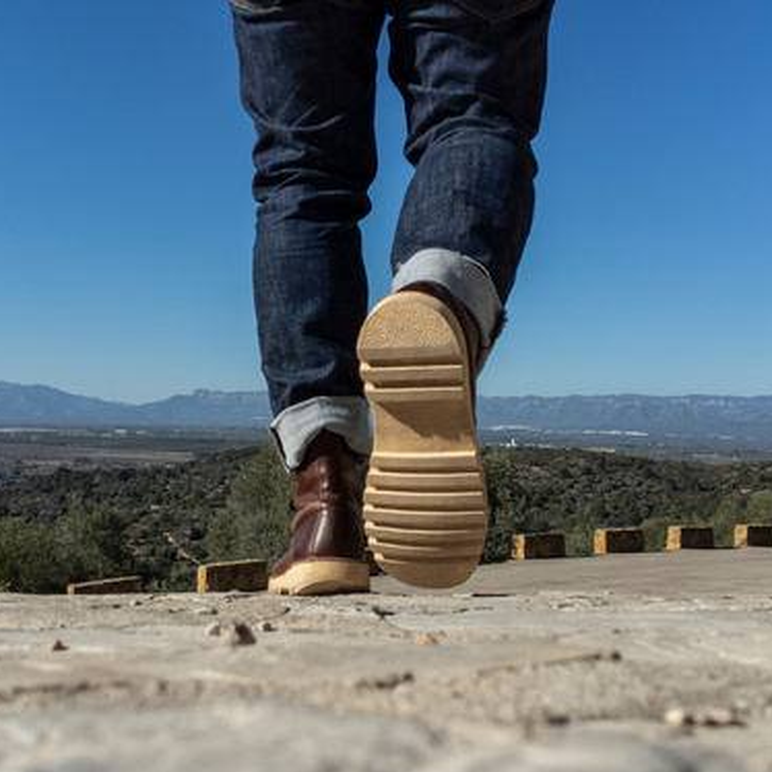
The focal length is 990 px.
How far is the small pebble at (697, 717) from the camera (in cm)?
94.1
